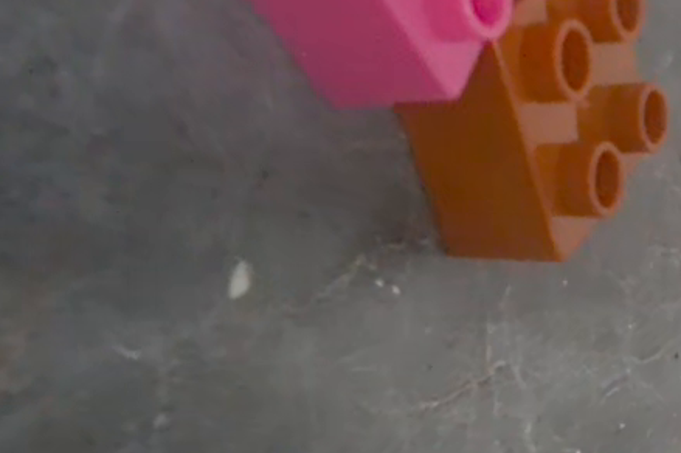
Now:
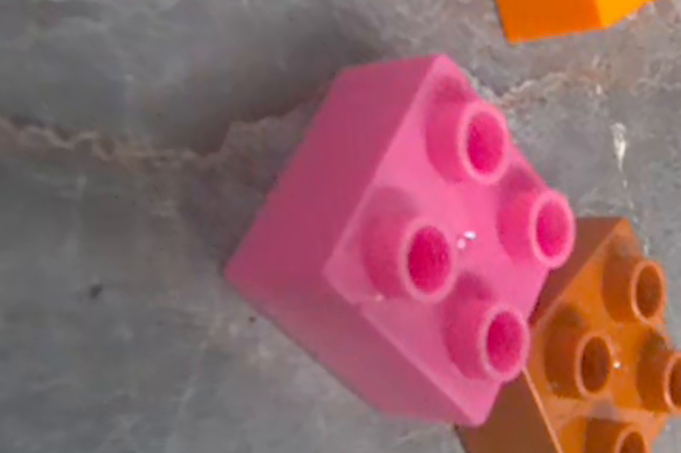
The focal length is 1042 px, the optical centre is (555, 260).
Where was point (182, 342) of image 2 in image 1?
out of view
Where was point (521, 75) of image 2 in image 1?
out of view
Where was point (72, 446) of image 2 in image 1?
out of view
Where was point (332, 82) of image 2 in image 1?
out of view
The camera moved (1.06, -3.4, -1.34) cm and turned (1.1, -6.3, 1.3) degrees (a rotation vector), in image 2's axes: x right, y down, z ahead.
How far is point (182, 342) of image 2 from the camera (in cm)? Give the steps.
Same point in image 1: out of view, so can't triangulate
Depth ~ 11.8 cm
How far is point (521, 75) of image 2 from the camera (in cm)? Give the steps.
Same point in image 1: out of view, so can't triangulate
Depth ~ 16.6 cm
